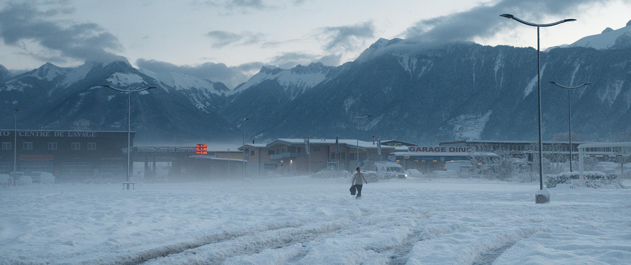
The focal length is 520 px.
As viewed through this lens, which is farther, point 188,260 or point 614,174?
point 614,174

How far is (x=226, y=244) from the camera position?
11.4 meters

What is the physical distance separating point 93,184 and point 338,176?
2560 cm

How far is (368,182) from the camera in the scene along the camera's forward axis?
45844 mm

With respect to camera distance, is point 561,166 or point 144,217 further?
point 561,166

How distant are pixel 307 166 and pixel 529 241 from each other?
67381 millimetres

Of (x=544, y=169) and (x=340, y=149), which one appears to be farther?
(x=340, y=149)

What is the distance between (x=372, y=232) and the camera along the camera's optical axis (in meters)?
13.2

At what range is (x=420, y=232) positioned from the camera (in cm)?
1338

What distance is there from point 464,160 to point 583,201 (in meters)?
51.0

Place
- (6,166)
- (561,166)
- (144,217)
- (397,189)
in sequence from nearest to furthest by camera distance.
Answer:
(144,217), (397,189), (561,166), (6,166)

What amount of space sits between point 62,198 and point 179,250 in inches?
636

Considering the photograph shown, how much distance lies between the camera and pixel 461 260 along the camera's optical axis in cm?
948

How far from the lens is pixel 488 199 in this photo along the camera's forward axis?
79.5ft

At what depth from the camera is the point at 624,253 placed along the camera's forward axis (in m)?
9.49

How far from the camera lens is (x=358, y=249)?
1076cm

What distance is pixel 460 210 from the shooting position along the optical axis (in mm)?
18641

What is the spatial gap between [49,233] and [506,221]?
1246 cm

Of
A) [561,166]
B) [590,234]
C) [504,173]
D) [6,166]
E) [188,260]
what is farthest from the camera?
[6,166]

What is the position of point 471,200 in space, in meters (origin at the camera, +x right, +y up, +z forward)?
(7.15, -3.12, 23.66)

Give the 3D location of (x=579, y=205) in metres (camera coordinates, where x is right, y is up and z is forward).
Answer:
(10.40, -2.87, 20.30)

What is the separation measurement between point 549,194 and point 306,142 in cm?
4888

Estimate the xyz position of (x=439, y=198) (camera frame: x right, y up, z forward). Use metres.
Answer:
(6.19, -3.26, 25.67)
